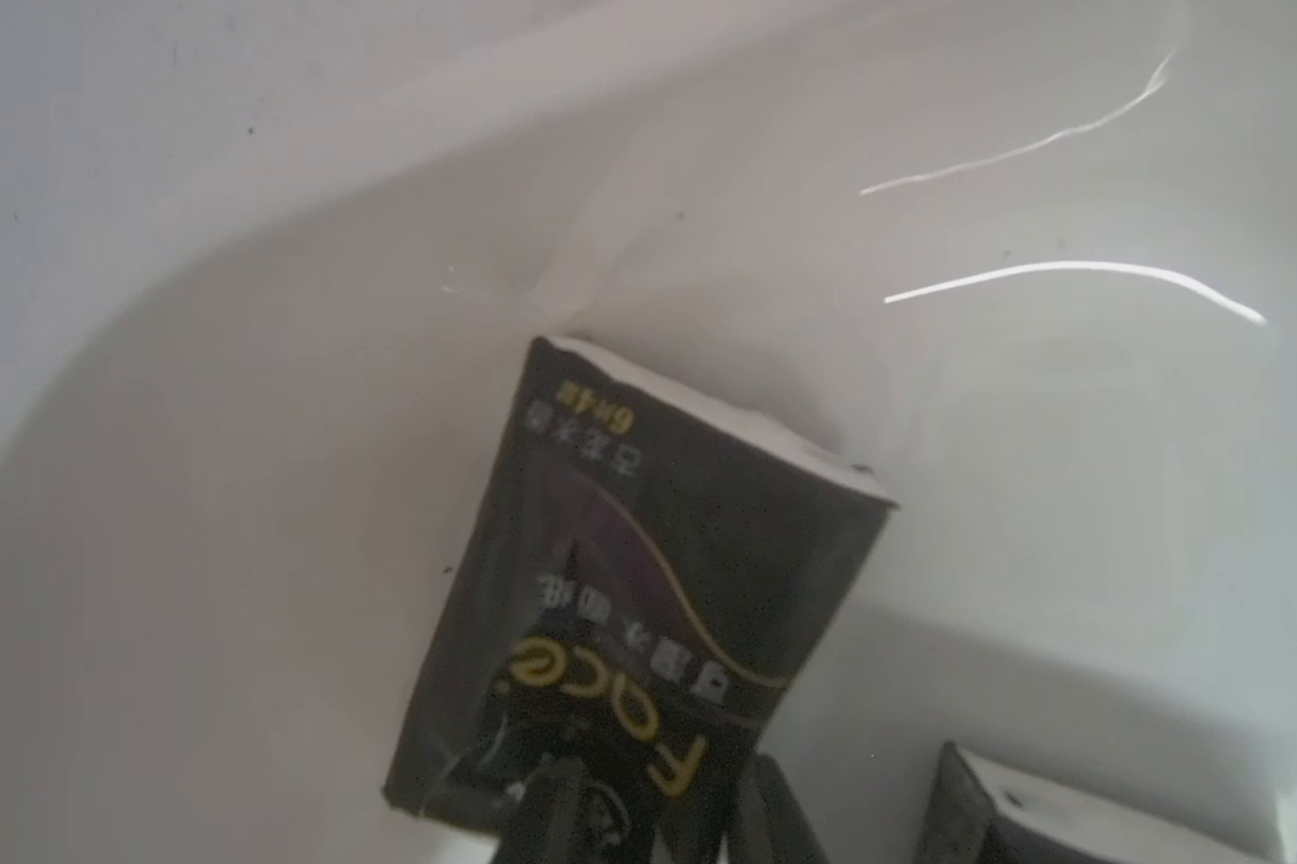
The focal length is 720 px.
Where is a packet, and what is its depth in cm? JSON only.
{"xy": [671, 540], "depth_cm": 8.7}
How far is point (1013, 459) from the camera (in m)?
0.097
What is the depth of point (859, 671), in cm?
10.3
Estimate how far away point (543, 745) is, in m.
0.091
